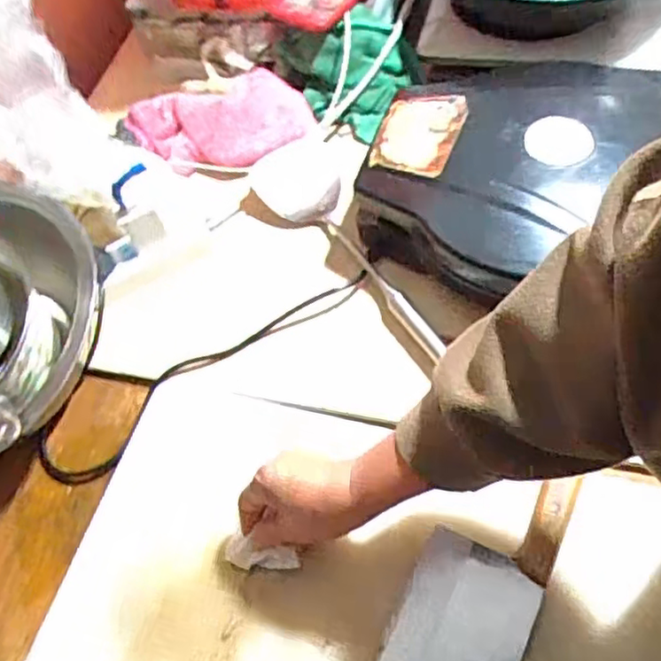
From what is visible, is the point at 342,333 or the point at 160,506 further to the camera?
the point at 342,333

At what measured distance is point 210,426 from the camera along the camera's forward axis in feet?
2.125

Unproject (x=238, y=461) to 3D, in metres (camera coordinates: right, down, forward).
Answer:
(-0.087, 0.123, 0.630)

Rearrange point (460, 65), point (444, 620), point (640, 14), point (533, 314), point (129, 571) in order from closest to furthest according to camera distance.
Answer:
point (533, 314) < point (444, 620) < point (129, 571) < point (640, 14) < point (460, 65)

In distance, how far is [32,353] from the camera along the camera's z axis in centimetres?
62.9

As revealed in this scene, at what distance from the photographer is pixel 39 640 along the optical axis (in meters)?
0.552

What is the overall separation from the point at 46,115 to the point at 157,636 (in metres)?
0.507

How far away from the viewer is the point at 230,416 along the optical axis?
0.651 metres

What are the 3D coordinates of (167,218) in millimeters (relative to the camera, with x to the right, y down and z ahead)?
(-192, -131, 782)

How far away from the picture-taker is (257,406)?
65.4cm

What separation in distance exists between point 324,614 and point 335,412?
0.183 meters

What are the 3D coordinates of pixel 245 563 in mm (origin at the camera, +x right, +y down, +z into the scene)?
(-72, 198, 566)

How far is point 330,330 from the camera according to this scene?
684 mm

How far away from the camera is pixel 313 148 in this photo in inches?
31.21

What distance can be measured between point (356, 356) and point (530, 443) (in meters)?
0.281

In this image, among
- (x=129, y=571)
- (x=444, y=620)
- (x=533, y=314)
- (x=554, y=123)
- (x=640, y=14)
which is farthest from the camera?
(x=640, y=14)

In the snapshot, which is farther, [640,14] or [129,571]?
[640,14]

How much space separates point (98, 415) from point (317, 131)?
41.9 centimetres

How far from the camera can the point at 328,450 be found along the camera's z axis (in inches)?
24.82

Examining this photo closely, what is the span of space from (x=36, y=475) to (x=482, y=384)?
1.517ft

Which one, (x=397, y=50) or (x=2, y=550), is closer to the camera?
(x=2, y=550)

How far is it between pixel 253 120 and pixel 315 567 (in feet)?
1.704

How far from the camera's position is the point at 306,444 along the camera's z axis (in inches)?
24.96
